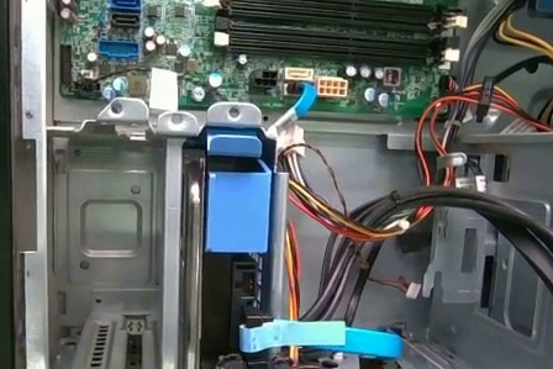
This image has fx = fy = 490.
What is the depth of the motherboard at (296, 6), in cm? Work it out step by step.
True size ~ 23.5 cm
Endpoints: (57, 0), (454, 11)
Size in pixels = sqrt((454 - 57)**2 + (11 - 0)**2) = 397 px
Distance from the camera = focal length * true size / size in pixels = 490 * 23.5 / 397 = 29.0 cm
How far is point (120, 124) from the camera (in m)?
0.16
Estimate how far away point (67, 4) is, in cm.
26.3
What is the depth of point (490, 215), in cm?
24.6
